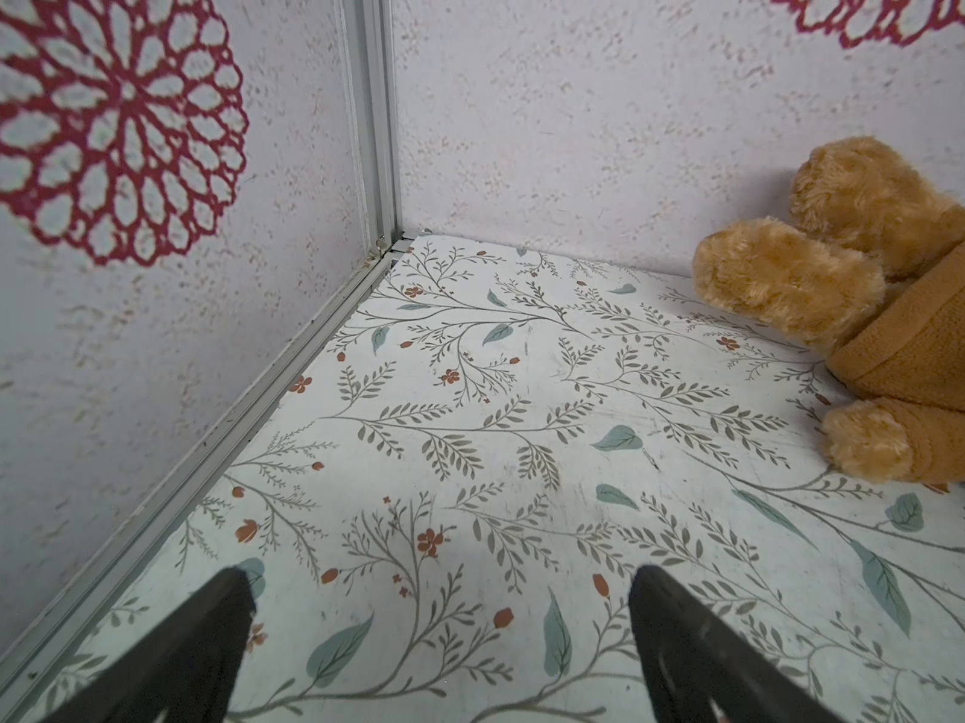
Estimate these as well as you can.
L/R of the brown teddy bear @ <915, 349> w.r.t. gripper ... right
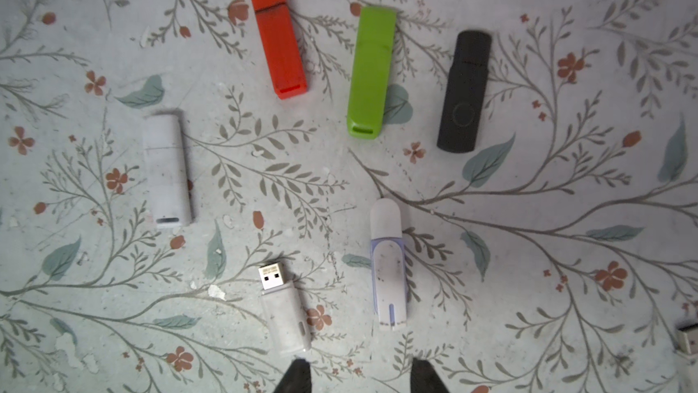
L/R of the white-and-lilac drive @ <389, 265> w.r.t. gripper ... right
